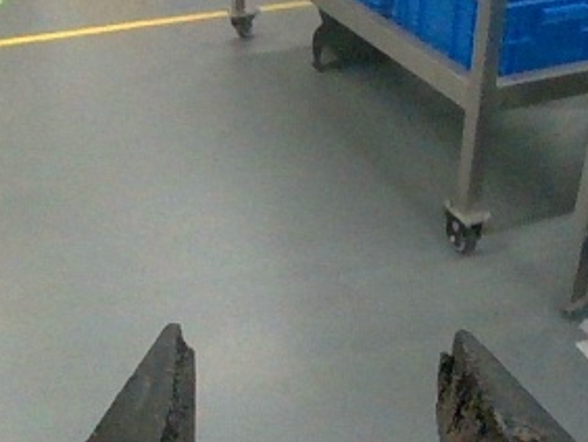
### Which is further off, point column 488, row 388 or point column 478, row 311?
Farther: point column 478, row 311

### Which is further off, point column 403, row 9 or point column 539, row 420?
Farther: point column 403, row 9

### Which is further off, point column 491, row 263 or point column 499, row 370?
Farther: point column 491, row 263

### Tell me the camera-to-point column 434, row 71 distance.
It's about 6.0 feet away.

